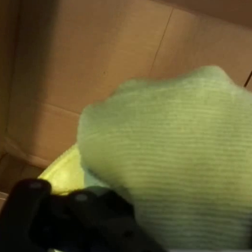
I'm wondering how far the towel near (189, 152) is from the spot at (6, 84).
Just about 32.7 cm.

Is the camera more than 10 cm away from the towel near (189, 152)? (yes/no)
Yes

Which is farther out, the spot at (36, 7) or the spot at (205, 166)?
The spot at (36, 7) is more distant.

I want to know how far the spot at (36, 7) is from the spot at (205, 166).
Approximately 32.9 cm.

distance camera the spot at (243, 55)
The depth is 40.7 cm.

